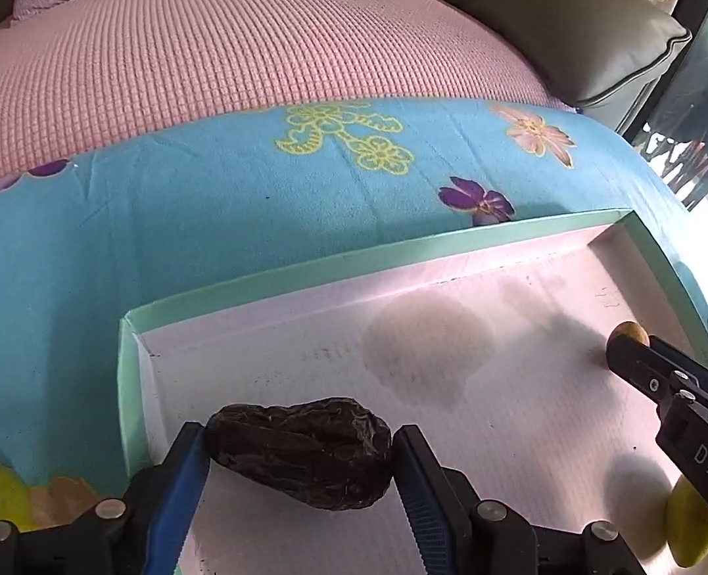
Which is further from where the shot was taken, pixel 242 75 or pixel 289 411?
pixel 242 75

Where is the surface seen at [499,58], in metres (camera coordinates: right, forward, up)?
(0.171, 0.383, 0.258)

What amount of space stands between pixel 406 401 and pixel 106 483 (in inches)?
4.53

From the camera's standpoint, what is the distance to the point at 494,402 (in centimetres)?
15.5

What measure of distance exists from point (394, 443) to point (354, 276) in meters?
0.07

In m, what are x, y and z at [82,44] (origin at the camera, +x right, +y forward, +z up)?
(-0.231, 0.255, 0.231)

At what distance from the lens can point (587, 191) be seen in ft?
0.87

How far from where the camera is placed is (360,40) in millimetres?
315

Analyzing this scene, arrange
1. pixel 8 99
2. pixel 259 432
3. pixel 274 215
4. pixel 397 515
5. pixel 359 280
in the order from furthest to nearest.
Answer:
pixel 8 99 → pixel 274 215 → pixel 359 280 → pixel 397 515 → pixel 259 432

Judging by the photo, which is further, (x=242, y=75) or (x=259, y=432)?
(x=242, y=75)

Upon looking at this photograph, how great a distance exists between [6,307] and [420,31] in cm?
41.9

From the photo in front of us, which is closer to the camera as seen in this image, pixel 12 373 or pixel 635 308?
pixel 12 373

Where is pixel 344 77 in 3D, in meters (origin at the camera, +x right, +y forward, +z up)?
(-0.003, 0.288, 0.166)

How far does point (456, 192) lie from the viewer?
8.72 inches

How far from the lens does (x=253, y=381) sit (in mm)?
139

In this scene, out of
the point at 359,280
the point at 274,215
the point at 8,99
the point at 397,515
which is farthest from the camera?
the point at 8,99

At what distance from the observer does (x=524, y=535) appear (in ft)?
0.21

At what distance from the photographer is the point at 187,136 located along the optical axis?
205 mm

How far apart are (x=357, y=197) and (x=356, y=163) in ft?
0.09

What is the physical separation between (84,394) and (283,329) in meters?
0.08

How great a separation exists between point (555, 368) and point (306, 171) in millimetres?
157

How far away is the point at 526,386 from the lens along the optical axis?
0.16 m

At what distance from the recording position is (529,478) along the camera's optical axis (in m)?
0.14
